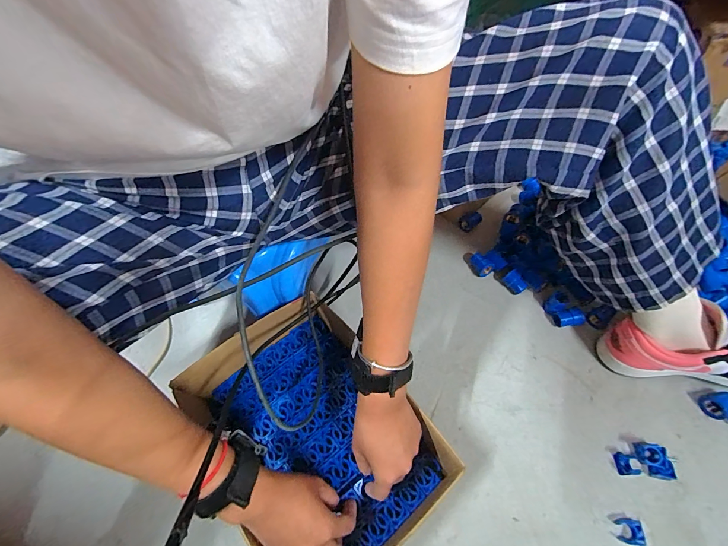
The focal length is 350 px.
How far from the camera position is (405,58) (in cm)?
19.4

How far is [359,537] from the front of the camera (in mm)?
408

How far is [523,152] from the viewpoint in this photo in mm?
348

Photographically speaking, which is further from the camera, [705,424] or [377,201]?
[705,424]

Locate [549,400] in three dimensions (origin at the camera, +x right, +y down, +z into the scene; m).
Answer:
(0.282, 0.194, 0.521)

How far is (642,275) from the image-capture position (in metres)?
0.428

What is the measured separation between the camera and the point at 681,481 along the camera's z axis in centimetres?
45.7

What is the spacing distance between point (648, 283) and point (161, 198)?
0.556 meters

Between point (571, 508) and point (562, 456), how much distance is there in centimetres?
6.1

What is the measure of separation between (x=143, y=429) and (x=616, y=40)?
0.514 metres

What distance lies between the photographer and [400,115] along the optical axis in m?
0.223

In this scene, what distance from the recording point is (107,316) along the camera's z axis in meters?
0.303

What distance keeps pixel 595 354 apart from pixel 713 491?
208 millimetres

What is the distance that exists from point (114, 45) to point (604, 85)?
15.09 inches

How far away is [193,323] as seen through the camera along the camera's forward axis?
0.616m

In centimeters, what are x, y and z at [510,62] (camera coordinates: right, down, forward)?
(14.2, -20.3, 33.7)

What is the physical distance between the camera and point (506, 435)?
0.493 m

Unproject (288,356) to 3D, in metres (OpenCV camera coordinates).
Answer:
(-0.112, 0.126, 0.519)

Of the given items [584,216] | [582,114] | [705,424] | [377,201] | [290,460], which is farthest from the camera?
[705,424]

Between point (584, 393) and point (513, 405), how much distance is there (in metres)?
0.113

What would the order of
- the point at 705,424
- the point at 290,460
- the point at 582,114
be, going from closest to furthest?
the point at 582,114
the point at 290,460
the point at 705,424

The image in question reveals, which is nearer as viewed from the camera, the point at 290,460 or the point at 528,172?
the point at 528,172

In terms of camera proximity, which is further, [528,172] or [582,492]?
[582,492]
